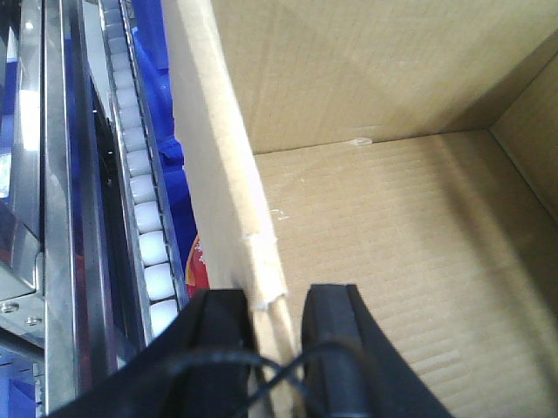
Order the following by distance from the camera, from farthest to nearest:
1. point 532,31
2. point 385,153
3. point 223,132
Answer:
point 385,153
point 532,31
point 223,132

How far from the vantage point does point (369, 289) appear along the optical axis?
0.308m

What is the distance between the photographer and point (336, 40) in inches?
10.52

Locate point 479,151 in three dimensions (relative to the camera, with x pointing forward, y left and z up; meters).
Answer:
(0.400, -0.193, 0.036)

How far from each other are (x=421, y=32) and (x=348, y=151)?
11.9 cm

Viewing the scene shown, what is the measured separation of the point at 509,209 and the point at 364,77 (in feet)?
0.600

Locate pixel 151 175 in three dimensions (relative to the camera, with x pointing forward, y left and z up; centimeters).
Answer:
(44.6, 12.2, 1.5)

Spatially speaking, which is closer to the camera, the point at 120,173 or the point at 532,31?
the point at 532,31

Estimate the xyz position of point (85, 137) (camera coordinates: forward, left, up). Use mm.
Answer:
(511, 217, 63)

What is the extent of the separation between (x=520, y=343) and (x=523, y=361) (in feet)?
0.042

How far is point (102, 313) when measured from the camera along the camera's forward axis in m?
0.387

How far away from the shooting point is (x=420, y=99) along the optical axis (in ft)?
1.125

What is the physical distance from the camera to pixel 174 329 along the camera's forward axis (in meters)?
0.091

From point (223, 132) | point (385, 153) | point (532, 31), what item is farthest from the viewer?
point (385, 153)

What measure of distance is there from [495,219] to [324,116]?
0.562ft

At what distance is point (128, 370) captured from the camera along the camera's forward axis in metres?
0.076

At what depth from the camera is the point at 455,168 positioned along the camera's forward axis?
1.265 ft

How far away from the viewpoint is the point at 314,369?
80 mm

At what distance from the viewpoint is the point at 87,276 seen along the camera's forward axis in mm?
396

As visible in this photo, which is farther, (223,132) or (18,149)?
(18,149)

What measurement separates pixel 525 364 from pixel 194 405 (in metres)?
0.317

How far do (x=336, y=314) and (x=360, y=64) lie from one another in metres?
0.232

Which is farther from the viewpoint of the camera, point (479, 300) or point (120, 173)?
point (120, 173)
